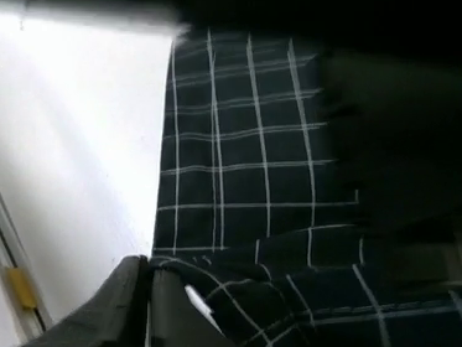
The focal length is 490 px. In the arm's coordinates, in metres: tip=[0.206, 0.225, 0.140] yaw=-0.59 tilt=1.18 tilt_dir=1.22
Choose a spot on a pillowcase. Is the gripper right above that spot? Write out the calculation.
Pillowcase: at (255, 184)
Where the gripper would land: (270, 292)
Error right in the picture ≈ -0.008 m
Error up in the picture ≈ 0.060 m
Picture right, in the arm's axes = (cos(yaw), sin(yaw)) = (cos(-0.59), sin(-0.59)) = (0.831, -0.556)
Picture up, in the arm's axes = (-sin(yaw), cos(yaw)) = (0.556, 0.831)
Move = error right · picture right + error up · picture up = -0.008 · (0.831, -0.556) + 0.060 · (0.556, 0.831) = (0.027, 0.054) m
Goal = tip + move = (0.206, 0.225) + (0.027, 0.054) = (0.233, 0.279) m
Distance to move = √(0.027² + 0.054²) = 0.060 m
Lined up (within 0.02 m)? 0.060 ≥ 0.02, so no
